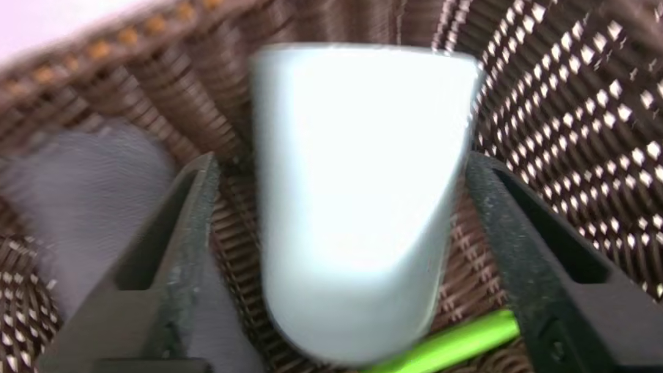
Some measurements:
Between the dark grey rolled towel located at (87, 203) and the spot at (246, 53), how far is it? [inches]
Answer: About 3 inches
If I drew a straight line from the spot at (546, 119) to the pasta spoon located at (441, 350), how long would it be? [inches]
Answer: About 4 inches
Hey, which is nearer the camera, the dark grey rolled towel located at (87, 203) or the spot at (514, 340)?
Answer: The dark grey rolled towel located at (87, 203)
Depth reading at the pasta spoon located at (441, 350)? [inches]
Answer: About 7 inches
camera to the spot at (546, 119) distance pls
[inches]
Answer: About 7 inches
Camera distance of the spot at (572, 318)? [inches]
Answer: About 3 inches
